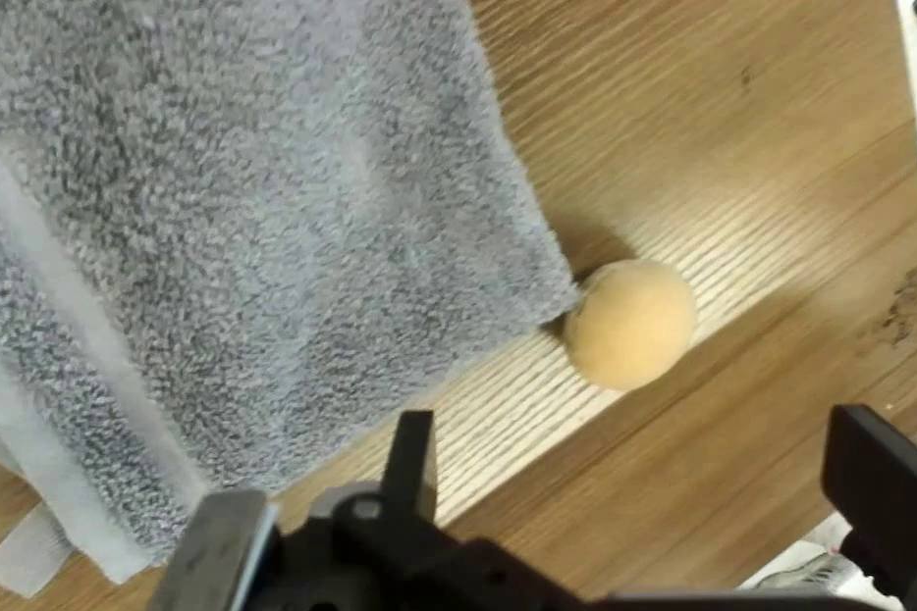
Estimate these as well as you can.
the tan ball how wide
5.1 cm
How far does the camera sit from the tan ball?
25.3 cm
